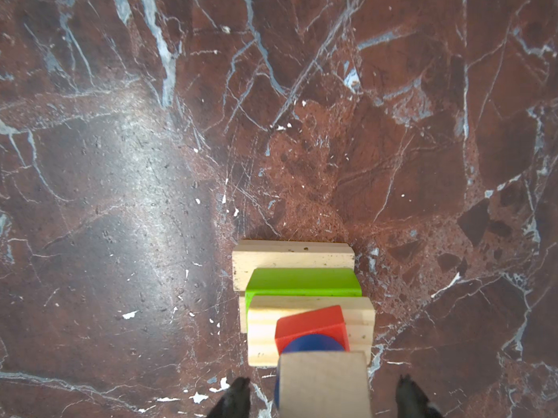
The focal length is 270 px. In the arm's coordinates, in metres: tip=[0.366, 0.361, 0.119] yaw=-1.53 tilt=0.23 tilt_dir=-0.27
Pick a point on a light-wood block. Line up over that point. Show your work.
Light-wood block: at (324, 409)
Going straight down, the gripper lands at: (315, 388)
Gap right in the image ~ 0.003 m
Gap up in the image ~ -0.001 m
Image right, in the arm's axes = (cos(yaw), sin(yaw)) = (cos(-1.53), sin(-1.53)) = (0.041, -0.999)
Image up, in the arm's axes = (-sin(yaw), cos(yaw)) = (0.999, 0.041)
Move = gap right * image right + gap up * image up = 0.003 * (0.041, -0.999) + (-0.001) * (0.999, 0.041) = (-0.001, -0.003) m
New position = tip + move = (0.366, 0.361) + (-0.001, -0.003) = (0.365, 0.358) m
Length of the move = sqrt((-0.001)**2 + (-0.003)**2) = 0.003 m
Already lined up (within 0.02 m)? 0.003 < 0.02, so yes
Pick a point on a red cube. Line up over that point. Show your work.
Red cube: at (322, 321)
Going straight down, the gripper lands at: (315, 388)
Gap right in the image ~ 0.004 m
Gap up in the image ~ 0.009 m
Image right, in the arm's axes = (cos(yaw), sin(yaw)) = (cos(-1.53), sin(-1.53)) = (0.041, -0.999)
Image up, in the arm's axes = (-sin(yaw), cos(yaw)) = (0.999, 0.041)
Move = gap right * image right + gap up * image up = 0.004 * (0.041, -0.999) + 0.009 * (0.999, 0.041) = (0.009, -0.004) m
New position = tip + move = (0.366, 0.361) + (0.009, -0.004) = (0.375, 0.357) m
Length of the move = sqrt(0.009**2 + (-0.004)**2) = 0.010 m
Already lined up (within 0.02 m)? 0.010 < 0.02, so yes
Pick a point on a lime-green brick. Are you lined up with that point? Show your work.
Lime-green brick: at (274, 281)
Going straight down, the gripper lands at: (315, 388)
Gap right in the image ~ -0.018 m
Gap up in the image ~ 0.013 m
Image right, in the arm's axes = (cos(yaw), sin(yaw)) = (cos(-1.53), sin(-1.53)) = (0.041, -0.999)
Image up, in the arm's axes = (-sin(yaw), cos(yaw)) = (0.999, 0.041)
Move = gap right * image right + gap up * image up = -0.018 * (0.041, -0.999) + 0.013 * (0.999, 0.041) = (0.012, 0.019) m
New position = tip + move = (0.366, 0.361) + (0.012, 0.019) = (0.378, 0.380) m
Length of the move = sqrt(0.012**2 + 0.019**2) = 0.022 m
Lined up (within 0.02 m)? 0.022 >= 0.02, so no
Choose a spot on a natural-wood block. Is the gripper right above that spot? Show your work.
Natural-wood block: at (255, 253)
Going straight down, the gripper lands at: (315, 388)
Gap right in the image ~ -0.030 m
Gap up in the image ~ 0.021 m
Image right, in the arm's axes = (cos(yaw), sin(yaw)) = (cos(-1.53), sin(-1.53)) = (0.041, -0.999)
Image up, in the arm's axes = (-sin(yaw), cos(yaw)) = (0.999, 0.041)
Move = gap right * image right + gap up * image up = -0.030 * (0.041, -0.999) + 0.021 * (0.999, 0.041) = (0.020, 0.031) m
New position = tip + move = (0.366, 0.361) + (0.020, 0.031) = (0.386, 0.392) m
Length of the move = sqrt(0.020**2 + 0.031**2) = 0.037 m
Lined up (within 0.02 m)? 0.037 >= 0.02, so no
